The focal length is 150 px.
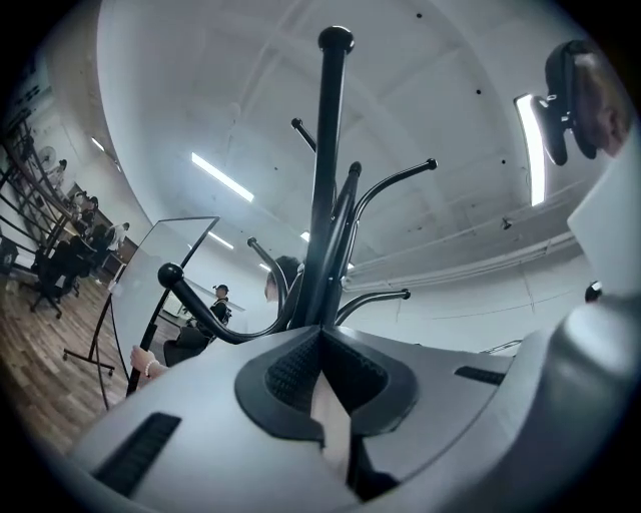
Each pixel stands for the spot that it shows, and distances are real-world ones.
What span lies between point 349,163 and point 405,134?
94.0 cm

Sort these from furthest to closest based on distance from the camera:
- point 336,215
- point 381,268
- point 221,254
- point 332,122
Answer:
point 221,254, point 381,268, point 336,215, point 332,122

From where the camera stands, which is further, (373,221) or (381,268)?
(381,268)

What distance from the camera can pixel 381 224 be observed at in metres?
2.914

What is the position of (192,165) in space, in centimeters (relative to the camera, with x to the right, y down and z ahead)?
(-280.6, -196.1, 250.0)

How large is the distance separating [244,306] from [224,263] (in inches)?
63.60

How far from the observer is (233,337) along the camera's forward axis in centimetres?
10.8

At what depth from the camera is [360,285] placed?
3388 mm

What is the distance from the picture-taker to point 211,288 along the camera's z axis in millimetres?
4170

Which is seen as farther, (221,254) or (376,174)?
(221,254)

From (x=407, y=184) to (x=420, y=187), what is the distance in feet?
0.752

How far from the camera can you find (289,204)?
120.28 inches

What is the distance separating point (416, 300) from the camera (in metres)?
2.655

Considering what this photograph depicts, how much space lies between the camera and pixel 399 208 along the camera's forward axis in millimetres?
2529

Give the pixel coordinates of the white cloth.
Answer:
[332, 428]

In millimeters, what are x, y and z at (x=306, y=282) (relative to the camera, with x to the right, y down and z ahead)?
(-10, 24, 124)

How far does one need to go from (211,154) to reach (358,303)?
362.3 cm

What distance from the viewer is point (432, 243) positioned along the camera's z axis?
1.959m
